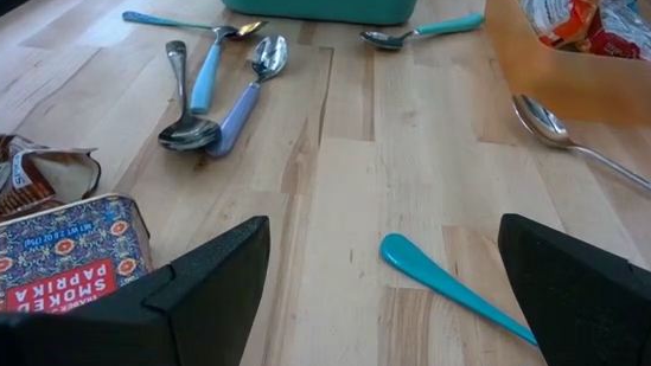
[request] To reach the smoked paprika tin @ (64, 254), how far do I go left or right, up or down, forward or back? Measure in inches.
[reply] left by 5.4, down by 1.6 and forward by 1.9
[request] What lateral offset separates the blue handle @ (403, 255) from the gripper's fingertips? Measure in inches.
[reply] right by 0.8
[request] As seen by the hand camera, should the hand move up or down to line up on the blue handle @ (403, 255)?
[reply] down
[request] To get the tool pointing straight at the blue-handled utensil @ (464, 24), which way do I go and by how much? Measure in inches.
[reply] right by 5.1 and up by 2.2
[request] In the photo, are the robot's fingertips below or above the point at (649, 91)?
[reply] below
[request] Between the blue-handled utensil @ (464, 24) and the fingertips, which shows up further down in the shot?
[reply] the fingertips
